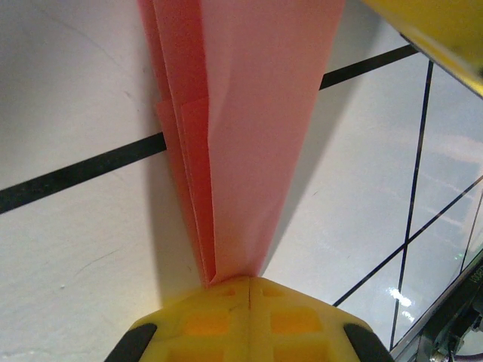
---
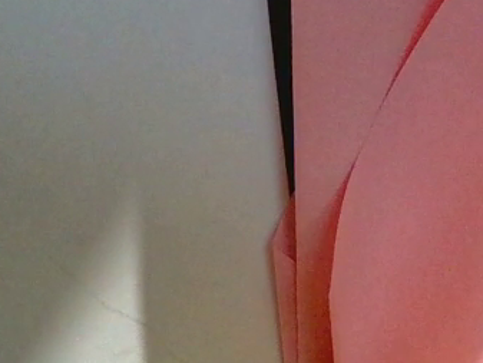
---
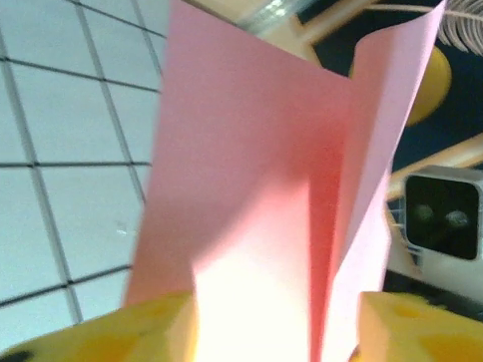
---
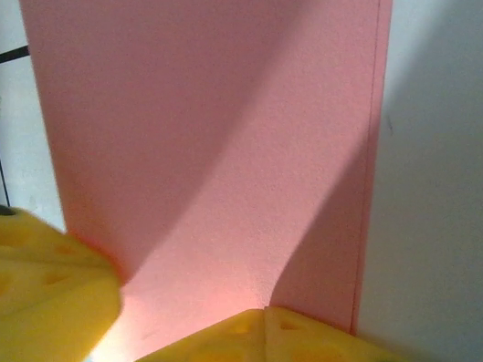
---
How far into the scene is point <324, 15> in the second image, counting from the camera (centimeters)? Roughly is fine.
The camera is separated from point <324, 15> in the second image by 8cm.
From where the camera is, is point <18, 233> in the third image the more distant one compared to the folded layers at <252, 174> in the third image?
yes
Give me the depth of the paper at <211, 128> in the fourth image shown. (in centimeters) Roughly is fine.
The distance from the camera to the paper at <211, 128> in the fourth image shown is 9cm.
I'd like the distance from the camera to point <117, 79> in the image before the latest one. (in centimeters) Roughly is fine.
By my estimate, point <117, 79> in the image before the latest one is 45cm from the camera.
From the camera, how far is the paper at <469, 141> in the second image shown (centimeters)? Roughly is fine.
From where the picture was taken, the paper at <469, 141> in the second image shown is about 10cm away.
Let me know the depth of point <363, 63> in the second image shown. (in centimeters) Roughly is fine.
The scene depth at point <363, 63> in the second image shown is 8cm.
